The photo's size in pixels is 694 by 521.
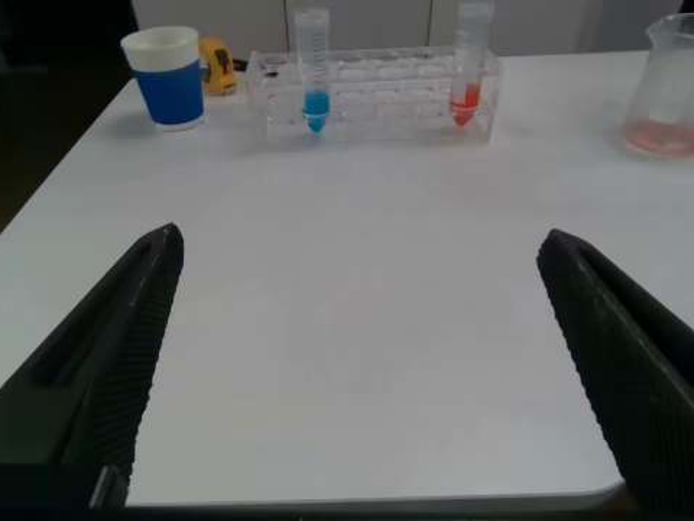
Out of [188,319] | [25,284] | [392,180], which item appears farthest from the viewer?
[392,180]

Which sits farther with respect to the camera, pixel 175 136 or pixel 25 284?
pixel 175 136

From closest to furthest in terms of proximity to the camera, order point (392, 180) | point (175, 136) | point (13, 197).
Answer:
point (392, 180) → point (175, 136) → point (13, 197)

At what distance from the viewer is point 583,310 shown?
0.099 meters

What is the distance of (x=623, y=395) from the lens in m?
0.086

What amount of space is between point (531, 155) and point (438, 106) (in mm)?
99

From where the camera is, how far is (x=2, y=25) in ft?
8.878

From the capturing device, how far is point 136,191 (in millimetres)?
413

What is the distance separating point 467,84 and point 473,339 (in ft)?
0.879

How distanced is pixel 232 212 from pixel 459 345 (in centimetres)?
21.4

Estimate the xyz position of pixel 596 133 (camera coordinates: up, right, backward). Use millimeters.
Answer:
(128, 251, -486)

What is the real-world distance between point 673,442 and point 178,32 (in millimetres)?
542

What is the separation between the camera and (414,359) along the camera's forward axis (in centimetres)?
27.6

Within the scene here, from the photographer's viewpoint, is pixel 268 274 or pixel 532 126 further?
pixel 532 126

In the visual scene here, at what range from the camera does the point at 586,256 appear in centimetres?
10.6

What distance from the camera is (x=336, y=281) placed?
32.5 centimetres

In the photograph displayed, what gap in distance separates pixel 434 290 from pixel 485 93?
9.26 inches

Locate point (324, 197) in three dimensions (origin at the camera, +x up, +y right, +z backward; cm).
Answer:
(5.4, -2.0, -40.2)

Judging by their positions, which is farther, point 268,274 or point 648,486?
point 268,274

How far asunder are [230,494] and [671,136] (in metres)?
0.469

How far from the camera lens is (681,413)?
0.238 feet

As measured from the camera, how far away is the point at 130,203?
1.310 feet

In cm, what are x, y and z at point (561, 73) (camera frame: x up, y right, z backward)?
(23.8, 27.1, -60.8)
